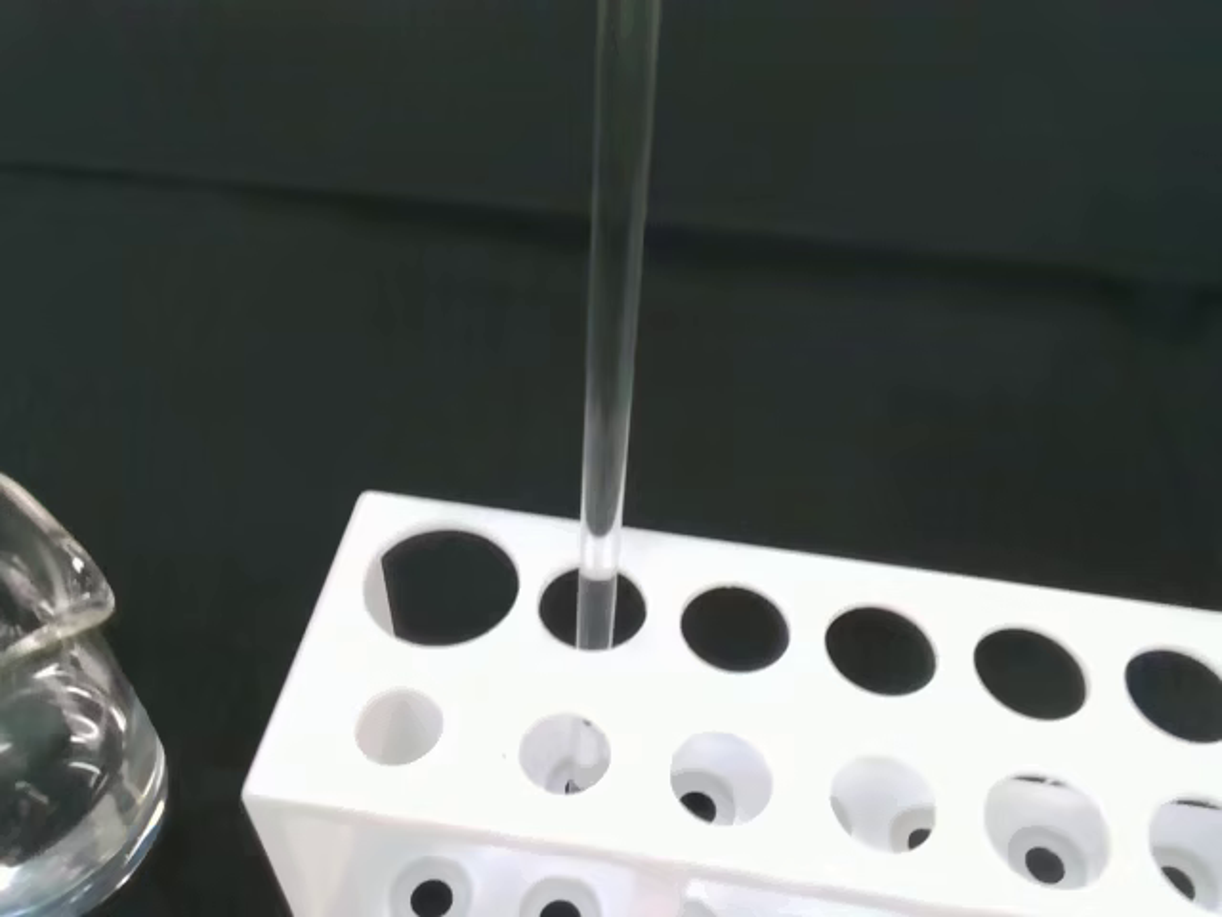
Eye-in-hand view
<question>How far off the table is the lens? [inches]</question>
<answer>Around 11.0 inches.</answer>
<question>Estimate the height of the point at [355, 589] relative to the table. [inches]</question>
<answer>Around 3.4 inches.</answer>
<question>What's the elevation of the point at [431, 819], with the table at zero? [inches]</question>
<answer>Around 3.5 inches.</answer>
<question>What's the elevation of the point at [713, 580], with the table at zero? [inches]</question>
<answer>Around 3.4 inches.</answer>
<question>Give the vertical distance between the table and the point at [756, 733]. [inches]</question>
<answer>Around 3.4 inches.</answer>
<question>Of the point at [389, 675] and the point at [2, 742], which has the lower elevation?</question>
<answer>The point at [2, 742].</answer>
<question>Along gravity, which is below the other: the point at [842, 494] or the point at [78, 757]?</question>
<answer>The point at [842, 494].</answer>
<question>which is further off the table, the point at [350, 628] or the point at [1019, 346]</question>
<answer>The point at [350, 628].</answer>
